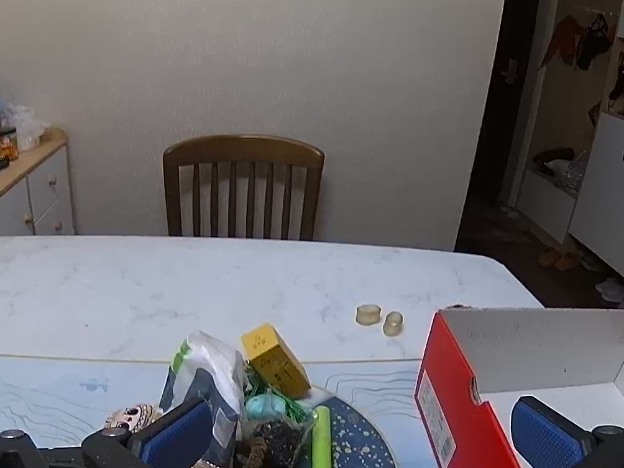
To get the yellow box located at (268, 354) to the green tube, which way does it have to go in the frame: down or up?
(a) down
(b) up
(a)
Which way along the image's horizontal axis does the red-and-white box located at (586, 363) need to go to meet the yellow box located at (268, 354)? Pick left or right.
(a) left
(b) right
(a)
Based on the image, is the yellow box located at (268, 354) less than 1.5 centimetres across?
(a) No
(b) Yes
(a)
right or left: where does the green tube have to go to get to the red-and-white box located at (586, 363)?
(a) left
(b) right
(b)
